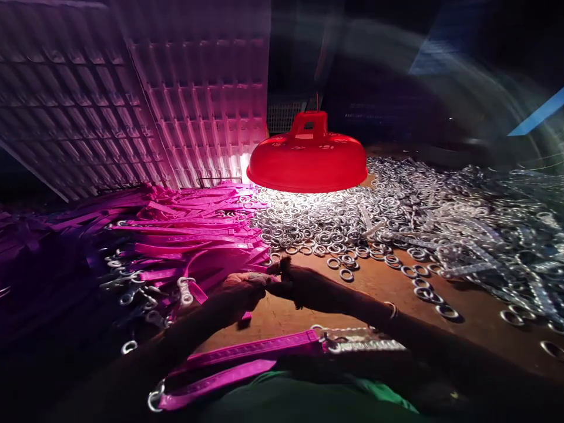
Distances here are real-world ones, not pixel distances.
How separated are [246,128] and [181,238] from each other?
0.421m

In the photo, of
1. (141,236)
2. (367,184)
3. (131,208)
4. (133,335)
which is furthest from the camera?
(367,184)

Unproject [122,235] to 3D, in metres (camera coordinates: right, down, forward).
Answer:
(-0.377, 0.078, 0.372)

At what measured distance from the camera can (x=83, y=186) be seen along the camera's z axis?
1.536 feet

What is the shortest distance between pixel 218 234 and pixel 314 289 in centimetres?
24.6

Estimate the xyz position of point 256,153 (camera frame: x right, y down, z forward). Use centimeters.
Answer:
(-5.8, -17.5, 40.9)

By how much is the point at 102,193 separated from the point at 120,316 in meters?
0.511

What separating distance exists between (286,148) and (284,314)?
16.71 inches

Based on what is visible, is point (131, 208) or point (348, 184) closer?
point (348, 184)

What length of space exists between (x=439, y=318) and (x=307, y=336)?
251 mm

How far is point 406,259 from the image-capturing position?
492 millimetres

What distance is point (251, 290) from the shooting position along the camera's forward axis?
0.260m

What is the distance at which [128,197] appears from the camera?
1.647ft

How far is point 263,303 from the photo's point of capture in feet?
1.184

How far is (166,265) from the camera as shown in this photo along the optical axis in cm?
33.2

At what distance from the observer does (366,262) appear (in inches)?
18.39

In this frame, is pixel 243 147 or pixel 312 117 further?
pixel 243 147

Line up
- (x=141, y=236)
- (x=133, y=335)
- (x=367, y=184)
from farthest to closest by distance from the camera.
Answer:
(x=367, y=184), (x=141, y=236), (x=133, y=335)

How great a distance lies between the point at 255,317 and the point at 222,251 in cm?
17.1

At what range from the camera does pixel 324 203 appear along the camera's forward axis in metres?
0.556

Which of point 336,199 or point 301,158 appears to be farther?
point 336,199

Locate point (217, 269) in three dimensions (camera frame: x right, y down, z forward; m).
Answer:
(-0.141, 0.169, 0.378)

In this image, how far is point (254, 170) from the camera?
0.404m
